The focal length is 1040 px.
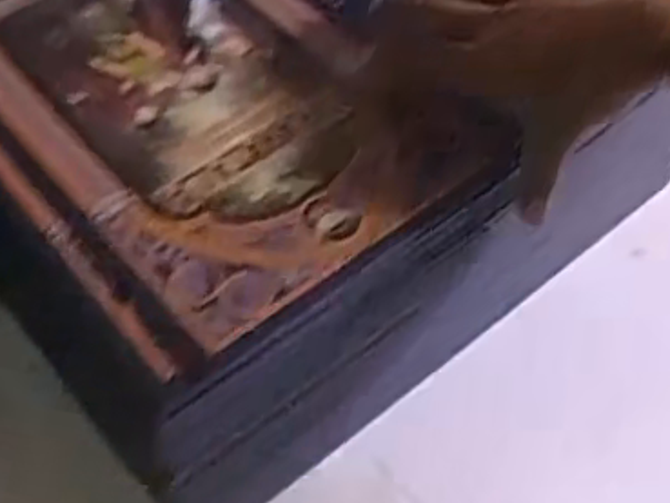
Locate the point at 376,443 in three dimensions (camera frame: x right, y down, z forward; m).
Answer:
(0.027, 0.126, 0.684)

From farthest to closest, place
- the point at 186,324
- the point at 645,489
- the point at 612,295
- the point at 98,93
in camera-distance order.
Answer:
the point at 612,295 → the point at 645,489 → the point at 98,93 → the point at 186,324

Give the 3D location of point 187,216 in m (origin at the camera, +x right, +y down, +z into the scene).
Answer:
(-0.077, -0.018, 0.543)

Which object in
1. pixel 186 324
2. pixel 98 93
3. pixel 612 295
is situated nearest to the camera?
pixel 186 324

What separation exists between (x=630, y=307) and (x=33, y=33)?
44.4cm

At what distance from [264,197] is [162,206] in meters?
0.054

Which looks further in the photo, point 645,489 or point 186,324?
point 645,489

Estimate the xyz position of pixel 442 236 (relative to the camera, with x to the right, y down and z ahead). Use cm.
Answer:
(5.9, -0.8, 57.1)

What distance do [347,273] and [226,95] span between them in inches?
5.47

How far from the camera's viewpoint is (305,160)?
56.4 cm

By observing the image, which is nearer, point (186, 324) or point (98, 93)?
point (186, 324)

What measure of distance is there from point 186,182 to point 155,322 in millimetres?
87

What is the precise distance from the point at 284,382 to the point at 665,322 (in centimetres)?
31.5

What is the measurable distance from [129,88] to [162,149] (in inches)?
2.21

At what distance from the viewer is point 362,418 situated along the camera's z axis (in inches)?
26.92

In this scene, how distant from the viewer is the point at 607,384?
720 millimetres

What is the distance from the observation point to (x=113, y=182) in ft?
1.815

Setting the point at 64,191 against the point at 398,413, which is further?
the point at 398,413

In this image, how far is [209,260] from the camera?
0.527 m

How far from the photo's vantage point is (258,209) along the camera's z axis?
549mm

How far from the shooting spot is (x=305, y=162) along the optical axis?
564 mm

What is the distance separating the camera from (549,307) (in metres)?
0.746

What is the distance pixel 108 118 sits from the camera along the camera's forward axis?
58.6cm
